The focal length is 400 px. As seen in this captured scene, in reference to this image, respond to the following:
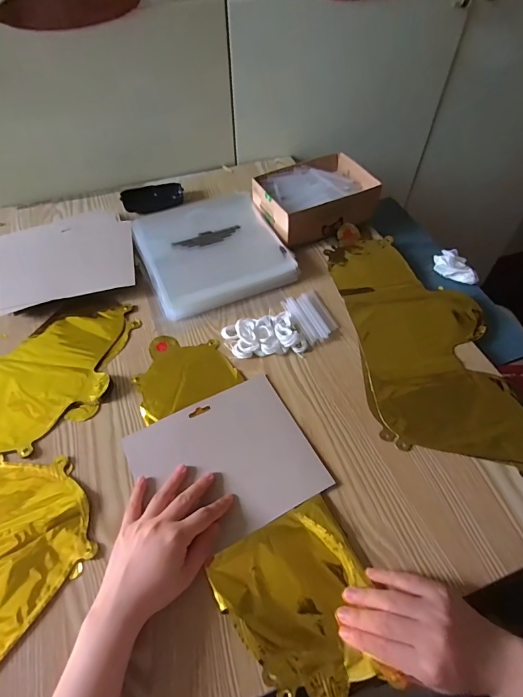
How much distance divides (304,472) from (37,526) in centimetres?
28.9

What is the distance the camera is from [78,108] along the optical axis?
0.715 m

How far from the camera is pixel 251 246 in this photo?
0.651 m

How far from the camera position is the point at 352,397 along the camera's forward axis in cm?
50.8

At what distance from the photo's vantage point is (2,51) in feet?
2.025

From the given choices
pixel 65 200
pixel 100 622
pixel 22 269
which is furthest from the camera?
pixel 65 200

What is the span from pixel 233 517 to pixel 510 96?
4.604 feet

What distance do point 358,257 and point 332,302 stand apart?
11.6cm

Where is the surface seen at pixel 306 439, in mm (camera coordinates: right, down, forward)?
(53, 108, 471)

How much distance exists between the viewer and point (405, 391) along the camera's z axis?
0.517 meters

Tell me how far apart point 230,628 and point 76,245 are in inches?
23.12

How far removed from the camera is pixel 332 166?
0.744 m

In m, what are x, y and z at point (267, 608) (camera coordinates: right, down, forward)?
(0.005, 0.242, 0.370)

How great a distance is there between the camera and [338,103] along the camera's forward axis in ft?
2.757

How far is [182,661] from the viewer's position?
35.1 cm

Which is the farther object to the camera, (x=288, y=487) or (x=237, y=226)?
(x=237, y=226)

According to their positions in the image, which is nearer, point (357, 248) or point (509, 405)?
point (509, 405)

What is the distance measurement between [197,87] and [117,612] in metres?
0.811

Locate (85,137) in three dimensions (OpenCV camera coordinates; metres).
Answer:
(-0.331, -0.396, 0.747)

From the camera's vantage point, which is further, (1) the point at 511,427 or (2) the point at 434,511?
(1) the point at 511,427

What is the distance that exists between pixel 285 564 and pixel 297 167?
615 millimetres

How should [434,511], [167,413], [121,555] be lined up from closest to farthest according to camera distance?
[121,555]
[434,511]
[167,413]

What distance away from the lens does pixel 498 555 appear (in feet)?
1.307
